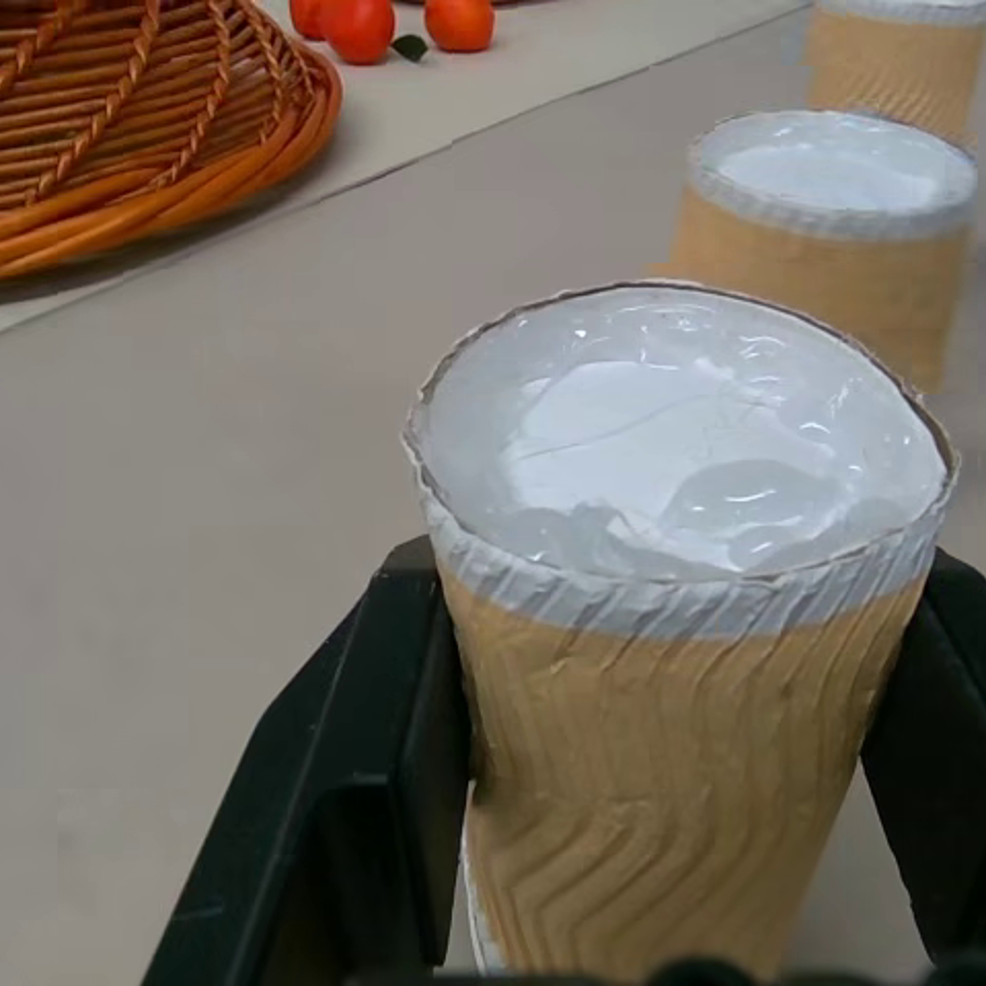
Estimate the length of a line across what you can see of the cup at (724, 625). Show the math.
Real size ≈ 4.1 cm
Opposite edges: (463, 662), (917, 598)
Size in the image = √((917 - 463)² + (662 - 598)²) = 458 px
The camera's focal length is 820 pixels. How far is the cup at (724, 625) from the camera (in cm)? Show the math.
Depth = focal length × real size / size in the image = 820 × 4.1 / 458 = 7.3 cm
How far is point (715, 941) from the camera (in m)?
0.083
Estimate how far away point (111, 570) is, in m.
0.179
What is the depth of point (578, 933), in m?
0.080
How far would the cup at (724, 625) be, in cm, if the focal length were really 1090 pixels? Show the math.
Depth = focal length × real size / size in the image = 1090 × 4.1 / 458 = 9.8 cm
